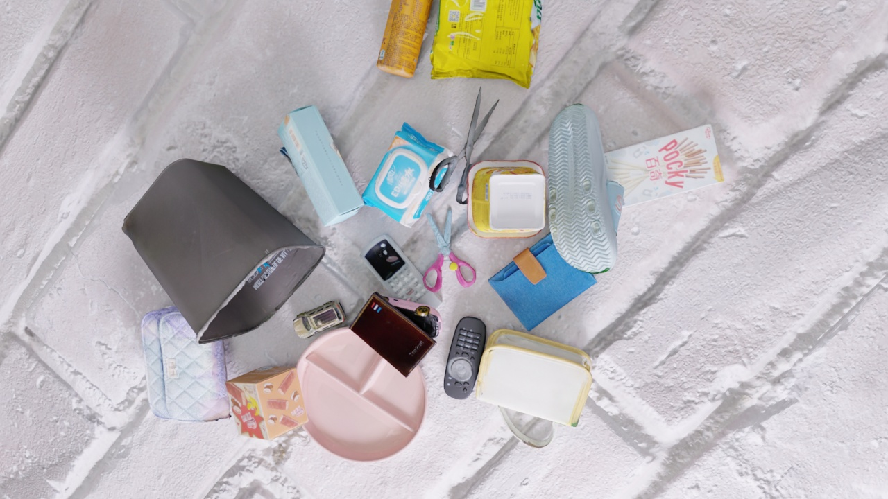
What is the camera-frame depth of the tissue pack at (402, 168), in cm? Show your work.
Edge pixels: (428, 140), (387, 215)
True size parallel to the image plane ≈ 12.9 cm
Size in pixels = √((428 - 387)² + (215 - 140)²) = 85 px
Focal length ≈ 640 px
Depth = focal length × true size / size in pixels = 640 × 12.9 / 85 = 97.1 cm
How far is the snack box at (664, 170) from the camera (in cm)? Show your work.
Edge pixels: (608, 178), (717, 149)
True size parallel to the image plane ≈ 16.2 cm
Size in pixels = √((717 - 608)² + (178 - 149)²) = 113 px
Depth = focal length × true size / size in pixels = 640 × 16.2 / 113 = 91.8 cm
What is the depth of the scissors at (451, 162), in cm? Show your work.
Edge pixels: (496, 101), (463, 205)
True size parallel to the image plane ≈ 16.1 cm
Size in pixels = √((496 - 463)² + (205 - 101)²) = 109 px
Depth = focal length × true size / size in pixels = 640 × 16.1 / 109 = 94.5 cm
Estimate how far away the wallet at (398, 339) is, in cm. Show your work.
Edge pixels: (361, 308), (421, 360)
True size parallel to the image plane ≈ 12.1 cm
Size in pixels = √((421 - 361)² + (360 - 308)²) = 79 px
Depth = focal length × true size / size in pixels = 640 × 12.1 / 79 = 98.0 cm
